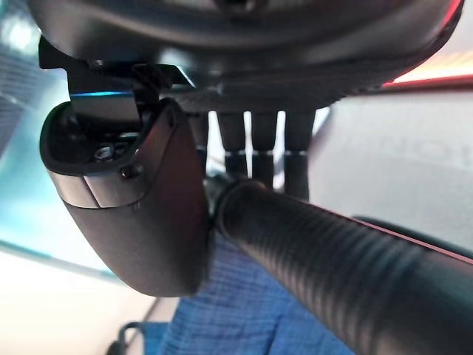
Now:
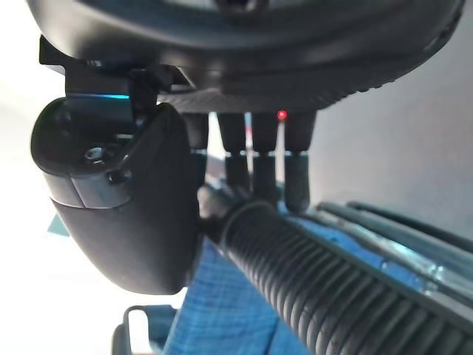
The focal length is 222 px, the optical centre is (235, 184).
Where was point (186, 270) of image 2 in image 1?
on the gripper
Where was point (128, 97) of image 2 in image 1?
on the gripper
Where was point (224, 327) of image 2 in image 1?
moved
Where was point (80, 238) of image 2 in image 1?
on the gripper
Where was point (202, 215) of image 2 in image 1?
moved
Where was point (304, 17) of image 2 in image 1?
on the gripper
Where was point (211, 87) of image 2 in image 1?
on the gripper
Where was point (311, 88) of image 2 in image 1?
on the gripper
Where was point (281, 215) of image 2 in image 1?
on the gripper
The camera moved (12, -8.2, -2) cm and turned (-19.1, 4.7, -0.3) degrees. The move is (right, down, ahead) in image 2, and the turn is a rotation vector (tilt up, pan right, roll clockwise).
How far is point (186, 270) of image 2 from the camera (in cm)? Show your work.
In image 1: it moves with the camera, so can't triangulate
Estimated depth ~ 8.6 cm
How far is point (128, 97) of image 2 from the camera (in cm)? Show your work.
In image 1: it moves with the camera, so can't triangulate
Estimated depth ~ 5.1 cm
